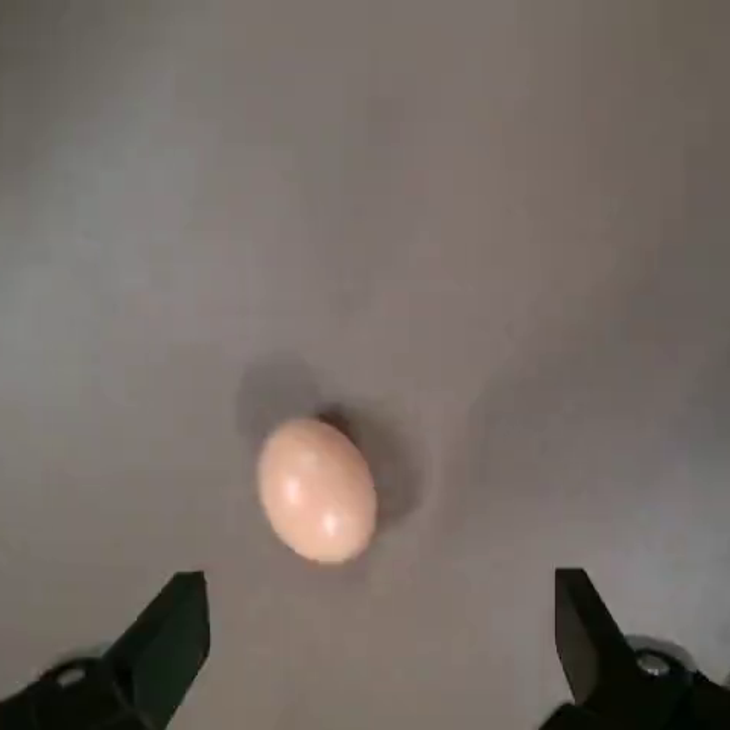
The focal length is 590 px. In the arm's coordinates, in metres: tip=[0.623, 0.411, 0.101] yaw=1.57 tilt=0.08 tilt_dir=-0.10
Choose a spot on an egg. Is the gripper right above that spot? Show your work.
Egg: pixel (317, 490)
Where the gripper would land: (401, 451)
Gap right in the picture ≈ -0.030 m
Gap up in the picture ≈ -0.003 m
Picture right, in the arm's axes = (cos(yaw), sin(yaw)) = (cos(1.57), sin(1.57)) = (0.001, 1.000)
Picture up, in the arm's axes = (-sin(yaw), cos(yaw)) = (-1.000, 0.001)
Move = gap right × picture right + gap up × picture up = -0.030 × (0.001, 1.000) + (-0.003) × (-1.000, 0.001) = (0.003, -0.030) m
New position = tip + move = (0.623, 0.411) + (0.003, -0.030) = (0.626, 0.381) m
Length of the move = √(0.003² + (-0.030)²) = 0.030 m
Lined up (within 0.02 m)? 0.030 ≥ 0.02, so no
